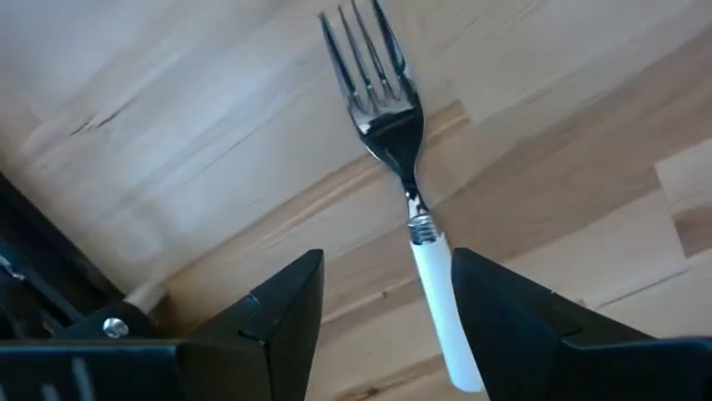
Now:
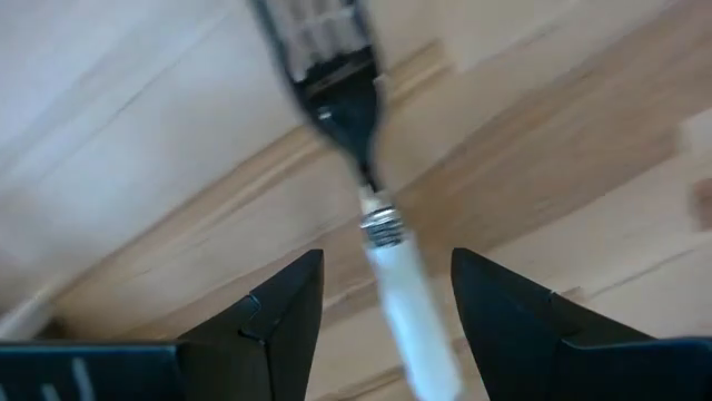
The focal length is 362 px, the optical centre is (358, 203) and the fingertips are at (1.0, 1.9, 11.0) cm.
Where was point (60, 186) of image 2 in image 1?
[178, 202]
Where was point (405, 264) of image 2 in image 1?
[437, 260]
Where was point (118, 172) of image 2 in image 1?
[224, 190]
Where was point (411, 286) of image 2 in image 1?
[439, 284]
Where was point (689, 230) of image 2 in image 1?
[680, 253]
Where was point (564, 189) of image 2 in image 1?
[564, 213]
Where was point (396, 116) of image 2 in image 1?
[430, 151]
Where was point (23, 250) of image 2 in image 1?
[151, 244]
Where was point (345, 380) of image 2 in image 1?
[381, 370]
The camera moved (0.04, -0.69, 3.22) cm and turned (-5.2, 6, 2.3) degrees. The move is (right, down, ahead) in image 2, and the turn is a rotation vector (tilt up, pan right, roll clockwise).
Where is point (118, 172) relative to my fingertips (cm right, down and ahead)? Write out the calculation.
In image 1: (224, 190)
Lens distortion: small
Corrected for the turn = (224, 190) rotated by (5.2, -6, -2.3) degrees = (177, 162)
Shift in x = 177 − 118 = 59 px
Pixels from centre = 177 − 358 = -181 px
Depth = (focal length × move right − pixels from centre × move ahead) / shift = (362 × 0.04 − (-181) × 3.22) / 59 = (14.48 − (-582.82)) / 59 = 597.3 / 59 = 10.1 cm
Right of the camera = (x − centre x) × depth / focal length = (118 − 358) × 10.1 / 362 = -6.7 cm
Down from the camera = (y − centre y) × depth / focal length = (172 − 203) × 10.1 / 362 = -0.9 cm
From the fingertips = (right, down, depth) − fingertips = (-6.7, -0.9, 10.1) − (1.0, 1.9, 11.0) = (-7.7, -2.8, -0.9) cm
Is that point where the fingertips would close? no
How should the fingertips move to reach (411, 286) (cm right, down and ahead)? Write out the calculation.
In image 1: (439, 284)
Lens distortion: small
Corrected for the turn = (439, 284) rotated by (5.2, -6, -2.3) degrees = (401, 247)
Shift in y = 247 − 286 = -39 px
Pixels from centre = 247 − 203 = 44 px
Depth = (focal length × move down − pixels from centre × move ahead) / shift = (362 × (-0.69) − 44 × 3.22) / (-39) = (-249.78 − 141.68) / (-39) = -391.46 / (-39) = 10.0 cm
Right of the camera = (x − centre x) × depth / focal length = (411 − 358) × 10.0 / 362 = 1.5 cm
Down from the camera = (y − centre y) × depth / focal length = (286 − 203) × 10.0 / 362 = 2.3 cm
From the fingertips = (right, down, depth) − fingertips = (1.5, 2.3, 10.0) − (1.0, 1.9, 11.0) = (0.5, 0.4, -1.0) cm
Is that point where the fingertips would close? yes
